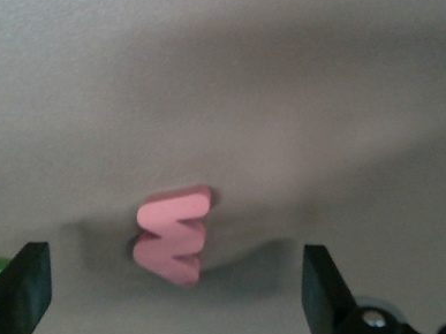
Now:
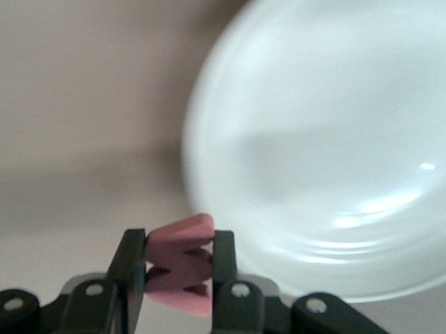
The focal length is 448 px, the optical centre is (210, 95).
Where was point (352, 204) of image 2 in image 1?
out of view
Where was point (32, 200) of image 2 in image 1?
[361, 208]
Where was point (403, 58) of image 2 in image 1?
out of view
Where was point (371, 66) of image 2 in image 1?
out of view
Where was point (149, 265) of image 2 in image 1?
moved
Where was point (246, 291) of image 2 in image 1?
on the gripper
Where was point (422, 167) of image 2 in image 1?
out of view
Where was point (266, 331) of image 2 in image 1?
on the gripper
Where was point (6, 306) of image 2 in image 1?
on the gripper
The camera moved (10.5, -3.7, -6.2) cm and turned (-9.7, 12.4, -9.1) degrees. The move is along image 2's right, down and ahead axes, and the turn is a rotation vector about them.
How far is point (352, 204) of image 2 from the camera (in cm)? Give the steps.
Match in image 1: out of view, so can't triangulate
Depth ≈ 24.8 cm
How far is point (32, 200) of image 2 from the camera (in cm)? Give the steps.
Match in image 1: (361, 208)
Lens distortion: small
Corrected for the turn = (361, 208) rotated by (9.7, -12.4, 9.1) degrees = (244, 140)
Shift in x = 244 − 32 = 212 px
Pixels from centre = 244 − 210 = 34 px
Depth = (focal length × move right − pixels from centre × move ahead) ÷ shift = (448 × 10.5 − 34 × (-6.2)) ÷ 212 = (4704 − (-210.8)) ÷ 212 = 4914.8 ÷ 212 = 23.2 cm
